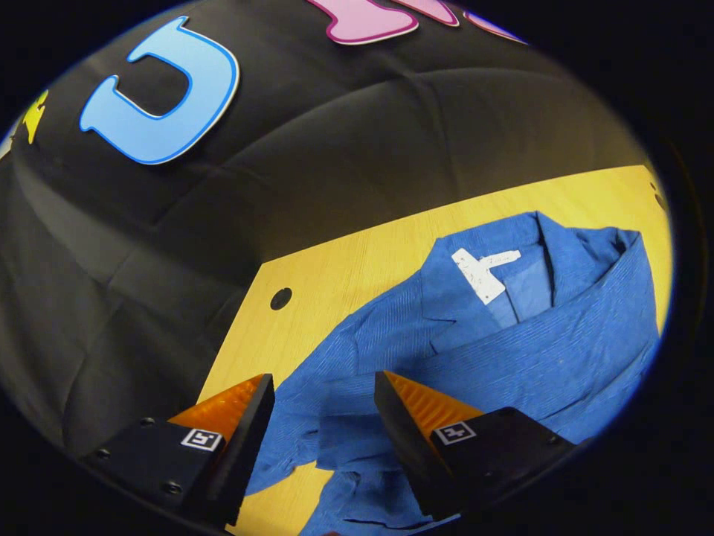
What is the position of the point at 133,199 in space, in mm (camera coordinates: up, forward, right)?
(180, 325, -469)

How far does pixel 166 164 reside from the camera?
28.1 cm

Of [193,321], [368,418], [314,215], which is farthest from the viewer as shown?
[193,321]

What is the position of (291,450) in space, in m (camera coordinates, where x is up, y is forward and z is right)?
(-0.248, 0.200, -0.065)

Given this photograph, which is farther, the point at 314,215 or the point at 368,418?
the point at 314,215

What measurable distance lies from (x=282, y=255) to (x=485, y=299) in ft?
1.41

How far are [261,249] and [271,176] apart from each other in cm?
21.8

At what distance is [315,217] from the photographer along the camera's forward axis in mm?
422

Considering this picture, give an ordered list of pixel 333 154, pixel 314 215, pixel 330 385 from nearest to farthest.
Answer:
pixel 330 385
pixel 333 154
pixel 314 215

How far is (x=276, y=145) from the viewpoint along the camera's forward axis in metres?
0.29

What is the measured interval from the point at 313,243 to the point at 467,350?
1.226ft

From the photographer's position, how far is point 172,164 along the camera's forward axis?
28.5cm

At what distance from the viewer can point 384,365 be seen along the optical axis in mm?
251

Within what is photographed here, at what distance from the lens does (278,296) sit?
0.44 metres

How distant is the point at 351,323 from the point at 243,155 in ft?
1.06

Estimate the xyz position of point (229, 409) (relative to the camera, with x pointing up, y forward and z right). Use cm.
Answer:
(-8.0, 8.6, -5.9)

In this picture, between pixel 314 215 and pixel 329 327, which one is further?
pixel 314 215

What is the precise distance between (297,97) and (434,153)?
0.21m

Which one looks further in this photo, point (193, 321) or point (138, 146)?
point (193, 321)

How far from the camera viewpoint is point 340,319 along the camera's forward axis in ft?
1.09

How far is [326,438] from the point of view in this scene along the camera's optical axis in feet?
0.65

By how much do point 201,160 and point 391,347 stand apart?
41.9 cm

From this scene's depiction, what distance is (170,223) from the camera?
40.1 centimetres
